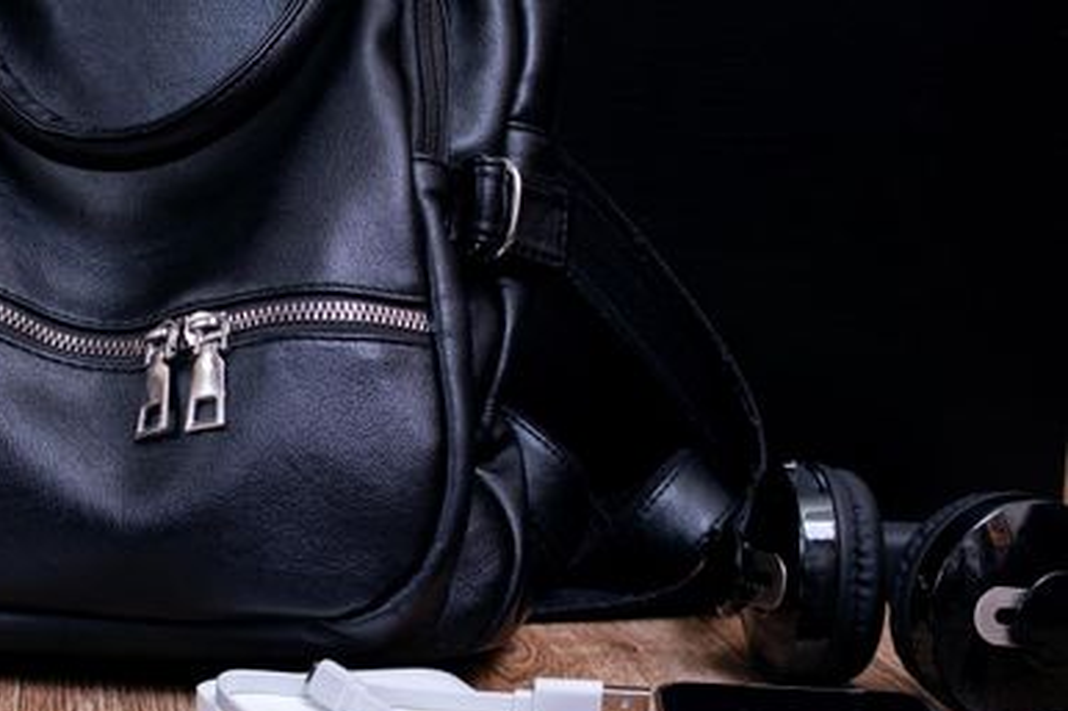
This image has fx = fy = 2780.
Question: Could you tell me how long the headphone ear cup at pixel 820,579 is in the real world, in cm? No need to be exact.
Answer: 6

